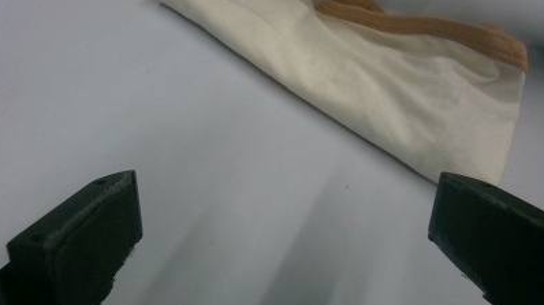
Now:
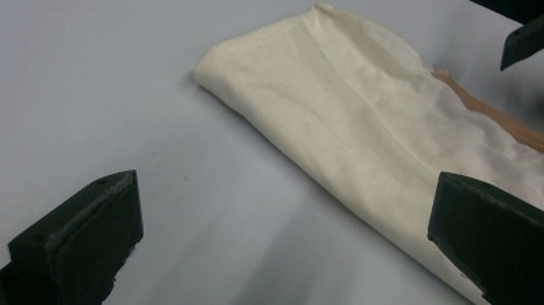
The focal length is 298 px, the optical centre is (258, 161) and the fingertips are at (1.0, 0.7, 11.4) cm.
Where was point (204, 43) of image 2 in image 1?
out of view
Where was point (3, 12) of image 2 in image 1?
out of view
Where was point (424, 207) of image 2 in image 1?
[356, 82]
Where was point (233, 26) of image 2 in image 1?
out of view
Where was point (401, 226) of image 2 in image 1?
[333, 97]
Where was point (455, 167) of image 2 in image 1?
[381, 55]
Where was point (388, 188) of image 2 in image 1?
[326, 71]
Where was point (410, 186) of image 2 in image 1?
[345, 67]
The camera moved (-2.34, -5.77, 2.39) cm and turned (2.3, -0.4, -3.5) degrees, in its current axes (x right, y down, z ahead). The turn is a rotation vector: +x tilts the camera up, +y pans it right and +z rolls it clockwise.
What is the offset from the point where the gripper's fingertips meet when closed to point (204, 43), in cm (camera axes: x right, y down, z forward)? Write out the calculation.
In image 1: out of view, so can't triangulate
Depth ≈ 20.9 cm
Right of the camera = (x − centre x) × depth ÷ focal length = (204 − 258) × 20.9 ÷ 298 = -3.8 cm
Down from the camera = (y − centre y) × depth ÷ focal length = (43 − 161) × 20.9 ÷ 298 = -8.3 cm
Offset = (right, down, depth) − fingertips = (-3.8, -8.3, 20.9) − (1.0, 0.7, 11.4) = (-4.8, -9.0, 9.5) cm
Between the fingers? no
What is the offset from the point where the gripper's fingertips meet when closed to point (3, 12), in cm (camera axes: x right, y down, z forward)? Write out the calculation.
In image 1: out of view, so can't triangulate
Depth ≈ 18.8 cm
Right of the camera ≈ -16.2 cm
Down from the camera ≈ -9.5 cm
Offset = (right, down, depth) − fingertips = (-16.2, -9.5, 18.8) − (1.0, 0.7, 11.4) = (-17.2, -10.2, 7.4) cm
Between the fingers? no
